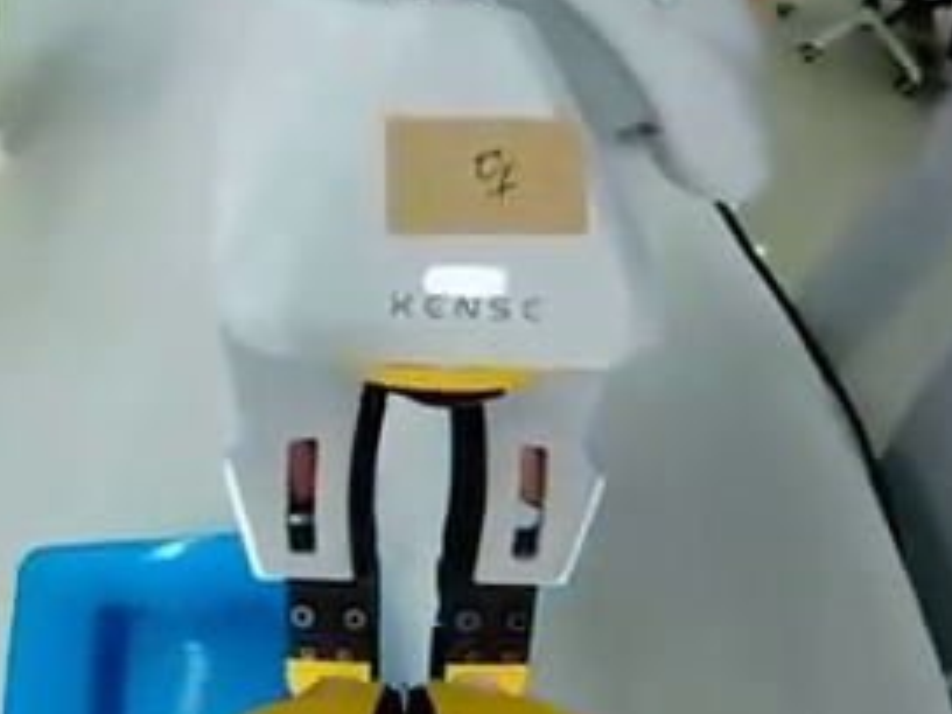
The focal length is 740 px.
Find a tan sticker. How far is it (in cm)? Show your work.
Position in the image: (460, 173)
Endpoints: (386, 176), (582, 176)
Size in pixels = 582 - 386 = 196 px
Physical size ~ 2.4 cm
Depth = focal length * physical size / size in pixels = 740 * 2.4 / 196 = 9.1 cm
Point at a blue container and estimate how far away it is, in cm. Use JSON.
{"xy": [148, 642], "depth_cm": 27.5}
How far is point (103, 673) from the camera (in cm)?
26.5
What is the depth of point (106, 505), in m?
0.321
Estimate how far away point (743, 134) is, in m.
0.088
